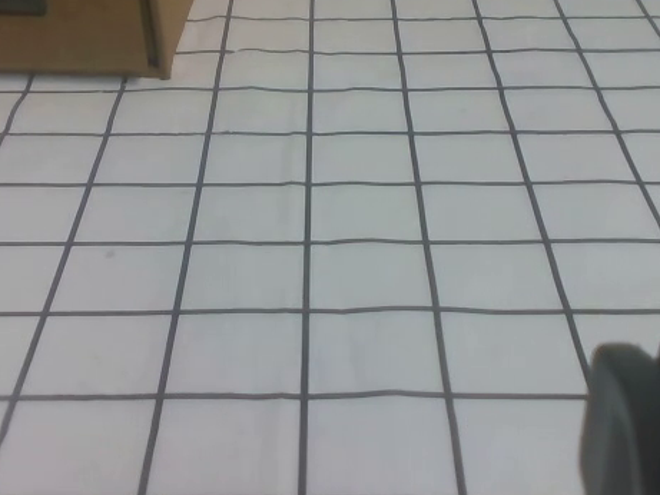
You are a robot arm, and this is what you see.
> The point at (12, 222) — depth, in cm?
36.1 cm
> Would you say the point at (507, 428) is behind the point at (20, 179), depth-wise, from the camera's view?
no
> What's the z-distance of the point at (395, 135) from the camera, in cm?
40.9 cm
> Give the 3D distance separating the point at (573, 46) and the point at (12, 222). I need it in cm.
30.5 cm
> What's the distance from my viewpoint to the point at (573, 46), in cm?
47.4 cm
> Tell me the distance between the camera and the point at (340, 422). I need it in cm.
28.3 cm
> Distance from the point at (395, 135) to the point at (507, 428), in cm?
17.2 cm
> From where this photo was taken, how far away is the point at (208, 447), in cm?
27.6 cm
